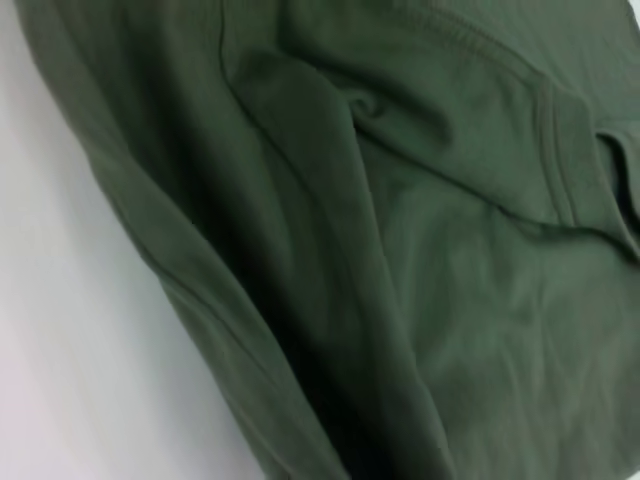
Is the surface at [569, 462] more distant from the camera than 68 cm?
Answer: No.
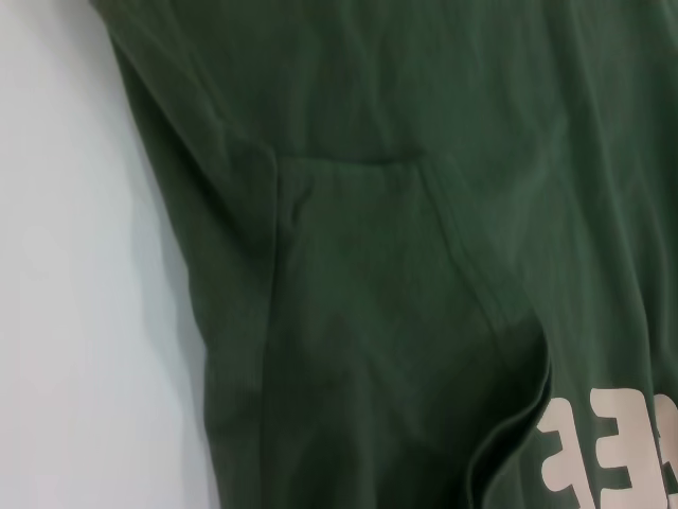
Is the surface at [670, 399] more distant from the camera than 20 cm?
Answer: Yes.
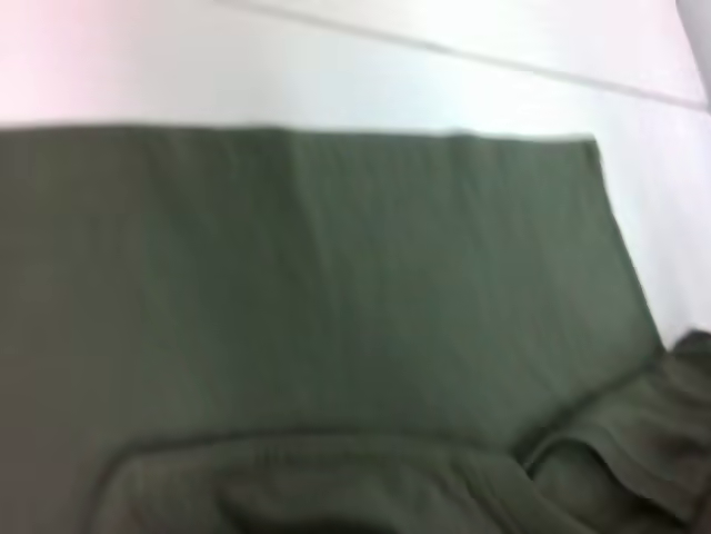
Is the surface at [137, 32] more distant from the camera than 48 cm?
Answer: No.
